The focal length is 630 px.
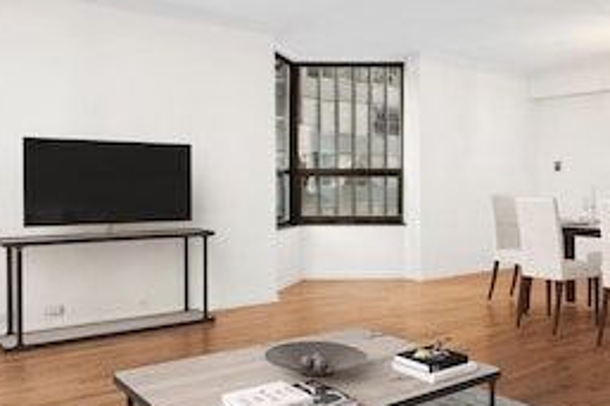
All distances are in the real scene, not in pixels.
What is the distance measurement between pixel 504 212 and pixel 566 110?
251 centimetres

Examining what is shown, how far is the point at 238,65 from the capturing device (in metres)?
5.24

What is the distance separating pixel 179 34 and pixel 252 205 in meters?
1.51

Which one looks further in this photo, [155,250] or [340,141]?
[340,141]

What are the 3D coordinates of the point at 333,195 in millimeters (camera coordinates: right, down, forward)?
(318, -89, 7000)

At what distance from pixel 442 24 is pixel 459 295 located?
7.95 ft

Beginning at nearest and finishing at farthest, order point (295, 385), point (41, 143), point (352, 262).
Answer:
point (295, 385) → point (41, 143) → point (352, 262)

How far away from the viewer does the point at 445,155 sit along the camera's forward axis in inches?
275

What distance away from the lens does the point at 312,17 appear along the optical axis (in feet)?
16.9

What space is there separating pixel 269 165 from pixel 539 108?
13.1 ft

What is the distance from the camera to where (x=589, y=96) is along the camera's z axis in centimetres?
717

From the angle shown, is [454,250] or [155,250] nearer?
[155,250]

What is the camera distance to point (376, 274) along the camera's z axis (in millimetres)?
6926

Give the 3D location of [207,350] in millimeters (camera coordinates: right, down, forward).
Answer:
(-601, 906, 3969)

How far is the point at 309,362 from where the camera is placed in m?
2.25

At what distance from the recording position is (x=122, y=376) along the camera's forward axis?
230 centimetres

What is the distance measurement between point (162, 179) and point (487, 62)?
4.13 metres

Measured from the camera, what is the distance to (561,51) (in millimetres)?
6321

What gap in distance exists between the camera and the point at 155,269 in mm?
4838

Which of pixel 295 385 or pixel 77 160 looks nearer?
pixel 295 385

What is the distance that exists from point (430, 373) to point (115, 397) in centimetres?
166

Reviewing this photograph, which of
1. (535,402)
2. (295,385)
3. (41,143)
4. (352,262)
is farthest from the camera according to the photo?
(352,262)

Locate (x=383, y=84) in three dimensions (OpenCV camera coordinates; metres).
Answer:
(0.87, -1.32, 6.98)
